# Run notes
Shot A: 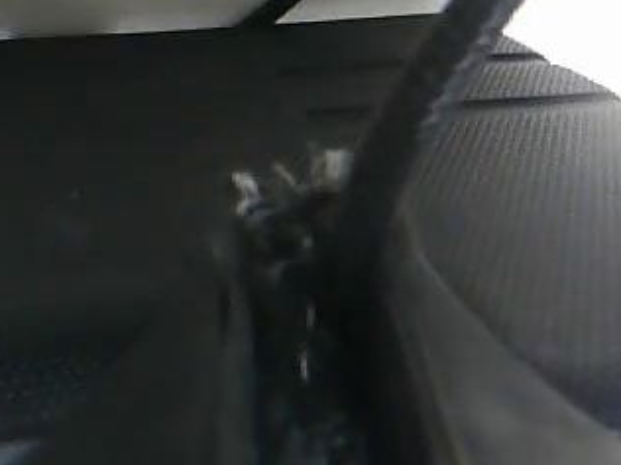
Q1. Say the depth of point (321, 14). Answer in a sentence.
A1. The depth of point (321, 14) is 0.293 meters.

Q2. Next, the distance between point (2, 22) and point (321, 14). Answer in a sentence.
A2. The actual distance between point (2, 22) and point (321, 14) is close to 0.094 meters.

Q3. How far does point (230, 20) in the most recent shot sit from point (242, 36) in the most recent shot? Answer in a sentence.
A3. A string stretched from point (242, 36) in the most recent shot to point (230, 20) in the most recent shot would measure 0.020 meters.

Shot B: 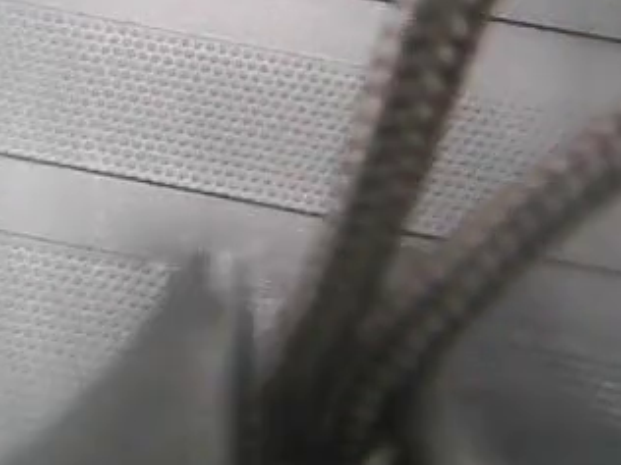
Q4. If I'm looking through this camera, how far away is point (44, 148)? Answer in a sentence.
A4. The photo places point (44, 148) at a depth of 0.163 meters.

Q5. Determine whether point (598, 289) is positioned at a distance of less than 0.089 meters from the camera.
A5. Nope.

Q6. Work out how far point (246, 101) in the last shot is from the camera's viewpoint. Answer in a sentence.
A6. Point (246, 101) in the last shot is at a depth of 0.162 meters.

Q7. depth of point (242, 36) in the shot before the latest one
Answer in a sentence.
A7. Point (242, 36) in the shot before the latest one lies at roughly 0.270 meters from the camera.

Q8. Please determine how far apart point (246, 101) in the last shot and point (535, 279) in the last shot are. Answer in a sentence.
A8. The 3D distance between point (246, 101) in the last shot and point (535, 279) in the last shot comes to 0.056 meters.

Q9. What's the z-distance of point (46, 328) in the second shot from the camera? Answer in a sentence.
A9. Point (46, 328) in the second shot sits 0.161 meters from the camera.

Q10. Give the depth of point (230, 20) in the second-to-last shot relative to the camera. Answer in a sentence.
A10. Point (230, 20) in the second-to-last shot is at a depth of 0.287 meters.

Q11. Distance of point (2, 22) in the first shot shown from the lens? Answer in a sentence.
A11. Relative to the camera, point (2, 22) in the first shot shown sits at a depth of 0.267 meters.

